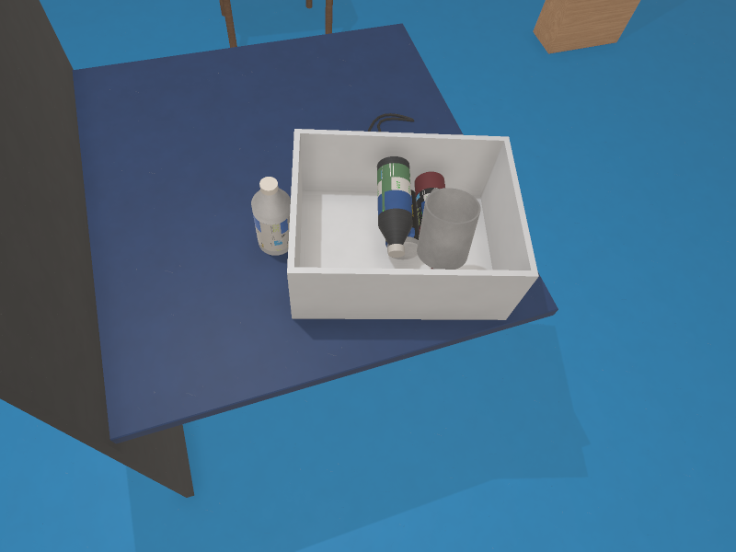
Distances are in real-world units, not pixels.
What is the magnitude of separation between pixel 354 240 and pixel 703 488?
1.278m

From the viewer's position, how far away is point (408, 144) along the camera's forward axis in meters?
0.984

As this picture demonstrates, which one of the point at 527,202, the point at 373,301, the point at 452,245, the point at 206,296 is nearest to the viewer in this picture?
the point at 452,245

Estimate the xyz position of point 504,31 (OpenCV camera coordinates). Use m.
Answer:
(0.633, -1.132, 2.436)

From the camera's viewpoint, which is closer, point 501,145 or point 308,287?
point 308,287

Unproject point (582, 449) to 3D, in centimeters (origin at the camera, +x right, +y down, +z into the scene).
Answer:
(62.4, 50.4, 152.6)

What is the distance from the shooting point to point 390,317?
967 mm

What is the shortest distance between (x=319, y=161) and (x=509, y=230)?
38.1cm

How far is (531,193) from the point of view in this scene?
1977 millimetres

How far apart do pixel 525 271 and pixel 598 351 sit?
99.8cm

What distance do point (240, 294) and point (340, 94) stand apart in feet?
1.860

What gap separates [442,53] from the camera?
2324 millimetres

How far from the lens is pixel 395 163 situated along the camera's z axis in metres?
0.969

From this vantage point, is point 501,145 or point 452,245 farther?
point 501,145

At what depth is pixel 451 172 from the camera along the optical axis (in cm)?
105.7

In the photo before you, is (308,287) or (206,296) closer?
(308,287)

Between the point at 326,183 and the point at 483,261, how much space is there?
0.355m

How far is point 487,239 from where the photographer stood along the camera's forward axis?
1.073 meters

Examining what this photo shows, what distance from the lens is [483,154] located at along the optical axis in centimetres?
101.2

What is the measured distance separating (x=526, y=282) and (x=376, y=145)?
37.3 centimetres

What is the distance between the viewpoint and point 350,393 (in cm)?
155.0

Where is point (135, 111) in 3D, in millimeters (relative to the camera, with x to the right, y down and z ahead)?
(-516, -365, 1167)

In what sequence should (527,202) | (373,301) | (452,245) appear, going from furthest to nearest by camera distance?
1. (527,202)
2. (373,301)
3. (452,245)
